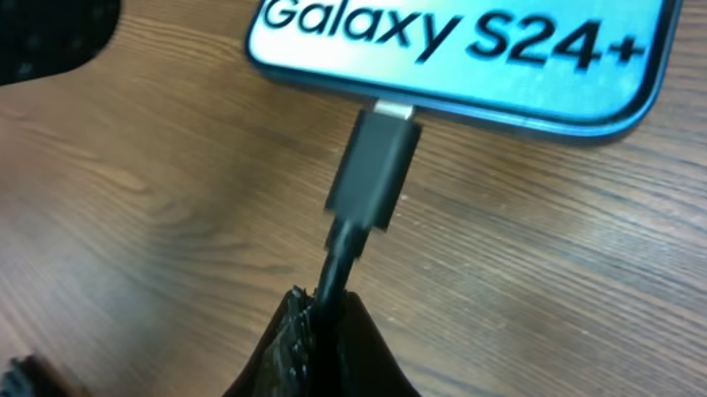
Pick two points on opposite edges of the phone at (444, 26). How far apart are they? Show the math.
True size ~ 7.4 cm
Edge pixels: (252, 26), (675, 26)
Size in pixels = 675 - 252 = 423 px
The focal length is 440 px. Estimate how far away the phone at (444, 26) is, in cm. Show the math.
Distance from the camera = focal length * true size / size in pixels = 440 * 7.4 / 423 = 7.7 cm
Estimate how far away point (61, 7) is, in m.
0.15
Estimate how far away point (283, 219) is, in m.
0.34
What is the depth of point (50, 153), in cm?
51.5
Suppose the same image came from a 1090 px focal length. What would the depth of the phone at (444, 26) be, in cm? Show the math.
Distance from the camera = focal length * true size / size in pixels = 1090 * 7.4 / 423 = 19.1 cm
